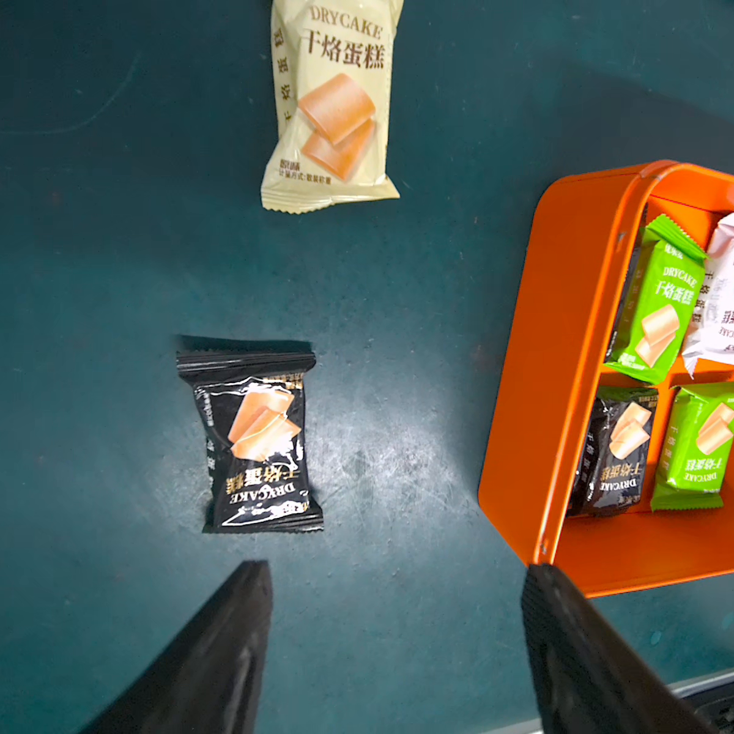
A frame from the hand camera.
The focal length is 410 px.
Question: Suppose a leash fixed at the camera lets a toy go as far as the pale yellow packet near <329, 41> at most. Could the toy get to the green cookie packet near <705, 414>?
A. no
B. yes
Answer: A

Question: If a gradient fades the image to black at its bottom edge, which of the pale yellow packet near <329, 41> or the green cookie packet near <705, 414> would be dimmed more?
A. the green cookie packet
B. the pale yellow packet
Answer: A

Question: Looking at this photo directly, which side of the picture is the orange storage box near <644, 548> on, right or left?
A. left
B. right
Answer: B

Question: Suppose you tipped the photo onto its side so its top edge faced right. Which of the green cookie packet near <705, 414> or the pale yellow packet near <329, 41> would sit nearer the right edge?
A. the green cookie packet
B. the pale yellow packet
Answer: B

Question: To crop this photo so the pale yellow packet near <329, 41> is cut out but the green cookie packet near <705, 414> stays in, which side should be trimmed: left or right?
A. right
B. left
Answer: B

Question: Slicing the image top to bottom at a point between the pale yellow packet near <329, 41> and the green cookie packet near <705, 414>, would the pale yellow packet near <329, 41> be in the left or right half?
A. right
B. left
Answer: B

